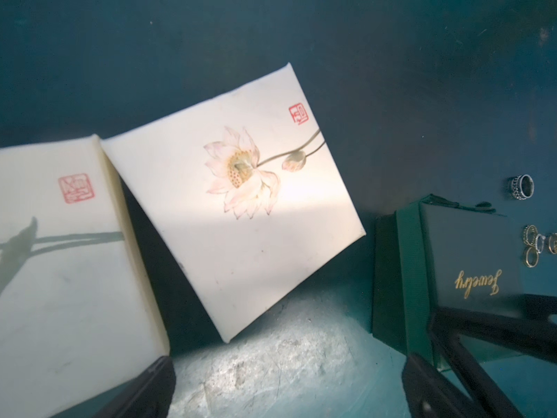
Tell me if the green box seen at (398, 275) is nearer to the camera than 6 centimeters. No.
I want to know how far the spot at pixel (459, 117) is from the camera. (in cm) It's 19.8 centimeters away.
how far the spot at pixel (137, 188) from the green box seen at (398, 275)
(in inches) About 5.8 inches.
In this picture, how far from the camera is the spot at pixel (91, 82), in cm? The camera is 12.4 centimeters from the spot at pixel (91, 82).
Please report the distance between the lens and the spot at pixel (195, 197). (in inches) I'd estimate 4.1 inches.
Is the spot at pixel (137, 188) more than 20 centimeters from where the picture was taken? No.
